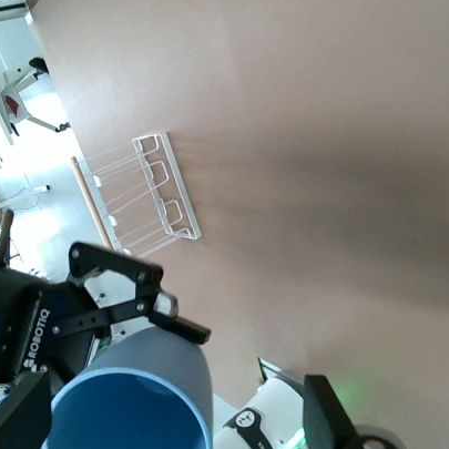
Centering the claw on the light-blue cup means moving it 3.5 centimetres to the left and 7.1 centimetres down.
To be level with the light-blue cup, the gripper must still advance 9.4 centimetres.
